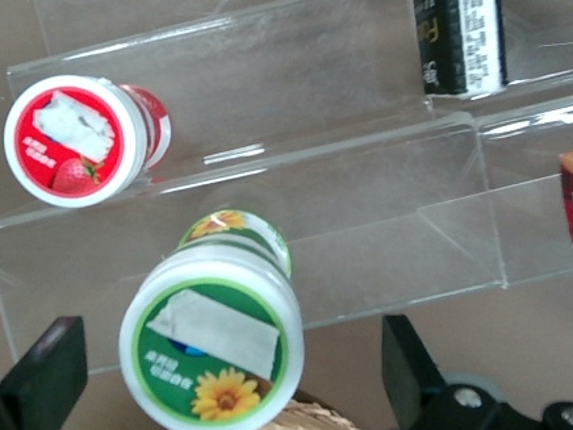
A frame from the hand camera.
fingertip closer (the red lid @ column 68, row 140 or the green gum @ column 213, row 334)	green gum
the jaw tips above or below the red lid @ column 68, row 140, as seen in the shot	below
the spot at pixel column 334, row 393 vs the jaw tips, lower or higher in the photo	lower
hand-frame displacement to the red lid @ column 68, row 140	70 mm left, 50 mm up, 54 mm forward
